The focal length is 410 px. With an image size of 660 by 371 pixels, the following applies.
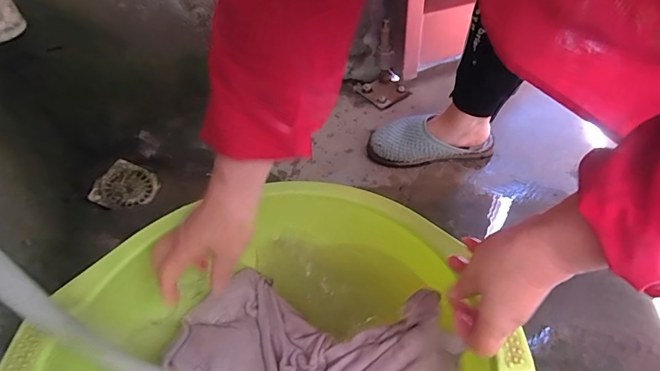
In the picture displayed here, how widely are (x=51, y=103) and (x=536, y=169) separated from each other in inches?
34.92

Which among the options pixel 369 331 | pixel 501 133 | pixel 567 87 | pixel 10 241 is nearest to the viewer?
pixel 369 331

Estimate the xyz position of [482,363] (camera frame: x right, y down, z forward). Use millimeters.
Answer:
(136, 159, 348)

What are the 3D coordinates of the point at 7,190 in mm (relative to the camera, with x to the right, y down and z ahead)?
(-447, 8, 632)

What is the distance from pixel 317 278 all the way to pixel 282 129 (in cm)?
20.9

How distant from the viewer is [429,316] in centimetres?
36.0

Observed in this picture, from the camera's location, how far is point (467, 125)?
2.422ft

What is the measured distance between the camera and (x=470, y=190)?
0.773 metres

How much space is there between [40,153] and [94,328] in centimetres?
44.6

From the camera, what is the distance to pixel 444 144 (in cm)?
76.5

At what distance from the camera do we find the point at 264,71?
322 mm

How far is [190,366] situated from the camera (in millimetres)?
442

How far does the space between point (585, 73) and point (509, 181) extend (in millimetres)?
324

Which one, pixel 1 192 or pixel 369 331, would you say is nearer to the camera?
pixel 369 331

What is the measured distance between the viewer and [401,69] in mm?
910

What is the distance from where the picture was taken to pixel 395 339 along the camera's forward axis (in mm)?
416

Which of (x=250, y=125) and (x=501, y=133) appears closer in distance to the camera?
(x=250, y=125)

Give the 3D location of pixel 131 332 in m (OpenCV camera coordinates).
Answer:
(-0.206, 0.156, 0.455)

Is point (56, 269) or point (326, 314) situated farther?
point (56, 269)

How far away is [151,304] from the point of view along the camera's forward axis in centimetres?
47.2

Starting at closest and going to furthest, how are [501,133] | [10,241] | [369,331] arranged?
[369,331], [10,241], [501,133]

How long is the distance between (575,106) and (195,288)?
522 mm

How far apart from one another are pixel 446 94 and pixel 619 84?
21.97 inches
